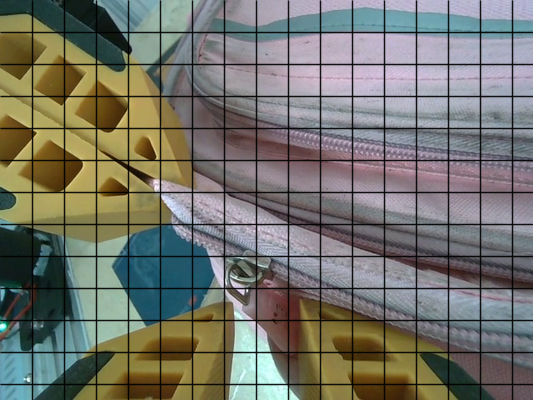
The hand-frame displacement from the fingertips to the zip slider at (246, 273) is 0.5 centimetres left, 1.8 centimetres up and 0.3 centimetres back.
